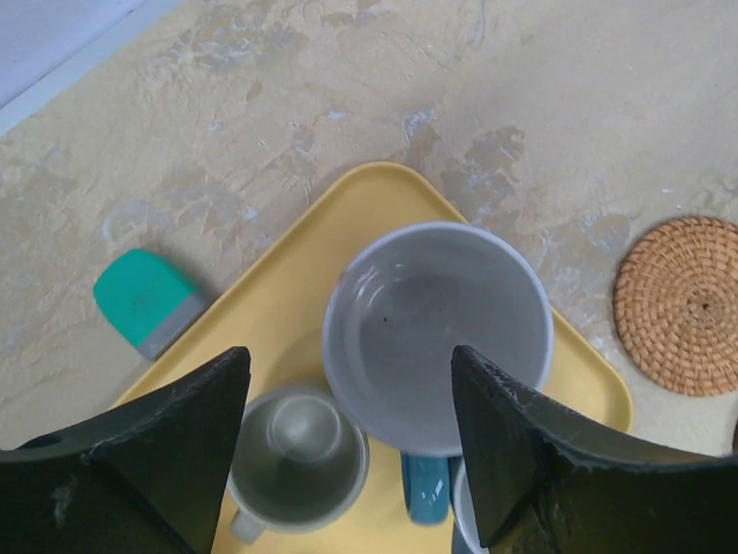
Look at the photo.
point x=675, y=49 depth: 27.6 centimetres
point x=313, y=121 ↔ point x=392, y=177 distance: 5.8 centimetres
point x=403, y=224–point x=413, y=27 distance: 12.0 centimetres
